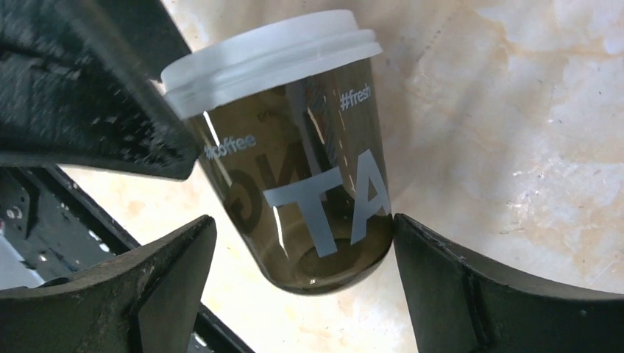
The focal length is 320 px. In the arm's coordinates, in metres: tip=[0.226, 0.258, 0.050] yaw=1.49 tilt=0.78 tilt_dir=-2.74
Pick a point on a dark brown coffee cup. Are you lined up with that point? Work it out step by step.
Dark brown coffee cup: at (309, 184)
Where the gripper would land if it went straight down: (303, 222)
Offset right in the image ~ 0.018 m
Offset up in the image ~ 0.027 m
Image right, in the arm's axes = (cos(yaw), sin(yaw)) = (cos(1.49), sin(1.49)) = (0.081, 0.997)
Image up, in the arm's axes = (-sin(yaw), cos(yaw)) = (-0.997, 0.081)
Move = offset right * image right + offset up * image up = 0.018 * (0.081, 0.997) + 0.027 * (-0.997, 0.081) = (-0.025, 0.020) m
Goal = tip + move = (0.226, 0.258) + (-0.025, 0.020) = (0.201, 0.278) m
Distance to move = sqrt((-0.025)**2 + 0.020**2) = 0.032 m
Lined up (within 0.02 m)? 0.032 >= 0.02, so no
